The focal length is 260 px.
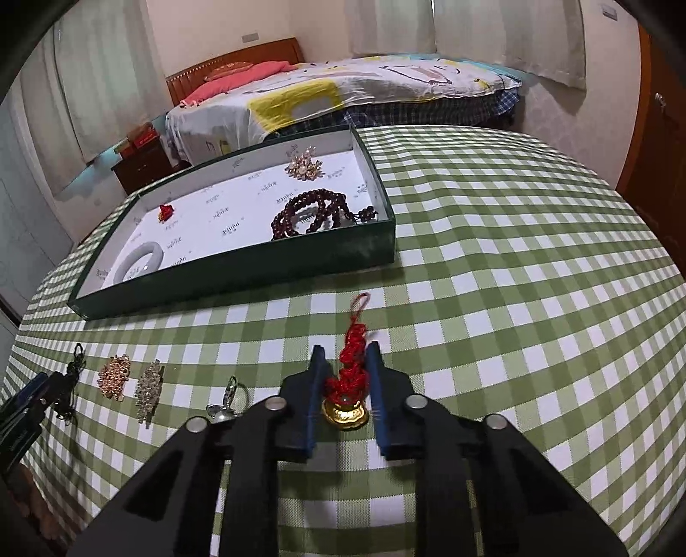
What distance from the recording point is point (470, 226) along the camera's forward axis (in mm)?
179

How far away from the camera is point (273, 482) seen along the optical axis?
5.0 centimetres

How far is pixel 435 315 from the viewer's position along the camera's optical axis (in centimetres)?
14.0

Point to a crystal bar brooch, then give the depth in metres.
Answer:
[149,390], 0.123 metres

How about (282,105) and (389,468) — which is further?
(282,105)

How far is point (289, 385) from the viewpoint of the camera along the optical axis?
0.295ft

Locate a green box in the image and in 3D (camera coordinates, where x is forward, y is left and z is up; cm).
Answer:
(240, 274), at (15.8, 6.7, 0.8)

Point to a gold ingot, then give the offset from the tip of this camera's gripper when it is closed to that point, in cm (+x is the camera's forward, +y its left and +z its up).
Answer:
[346,399], offset (-2.0, 0.1, -1.2)

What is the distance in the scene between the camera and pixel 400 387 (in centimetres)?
8.6

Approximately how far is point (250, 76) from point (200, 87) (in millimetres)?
450

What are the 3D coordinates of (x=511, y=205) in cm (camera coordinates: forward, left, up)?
(19.4, -14.8, 7.4)

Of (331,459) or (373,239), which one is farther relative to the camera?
(373,239)

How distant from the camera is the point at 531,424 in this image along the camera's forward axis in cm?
9.0

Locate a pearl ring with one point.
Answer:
(225, 403)

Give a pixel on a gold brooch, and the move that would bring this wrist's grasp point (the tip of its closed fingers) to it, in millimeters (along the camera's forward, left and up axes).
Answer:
[305, 166], offset (125, 45, 165)

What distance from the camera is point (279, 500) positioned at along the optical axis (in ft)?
0.288

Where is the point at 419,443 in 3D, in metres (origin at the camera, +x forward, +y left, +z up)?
(0.063, -0.021, -0.044)

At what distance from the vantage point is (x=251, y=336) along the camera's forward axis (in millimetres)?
147

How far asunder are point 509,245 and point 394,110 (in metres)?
0.631

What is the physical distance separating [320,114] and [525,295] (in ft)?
1.807

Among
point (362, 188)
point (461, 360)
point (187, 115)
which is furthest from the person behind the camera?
point (187, 115)

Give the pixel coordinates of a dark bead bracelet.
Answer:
[320,212]

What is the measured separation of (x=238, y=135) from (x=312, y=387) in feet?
1.913
